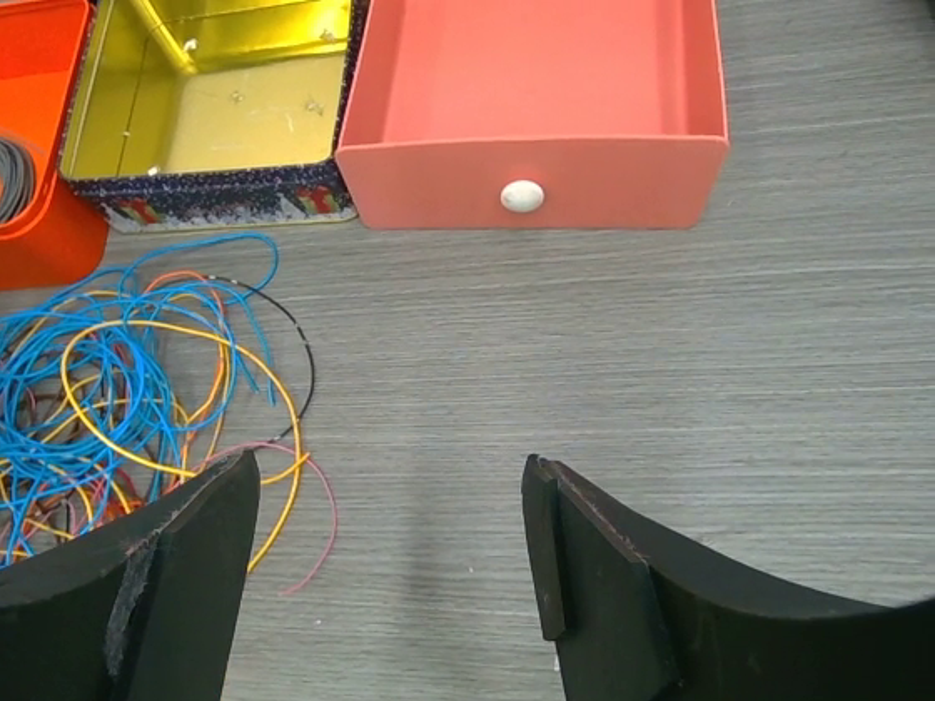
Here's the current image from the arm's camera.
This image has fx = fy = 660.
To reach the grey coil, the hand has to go left.
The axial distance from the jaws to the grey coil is 33.0cm.
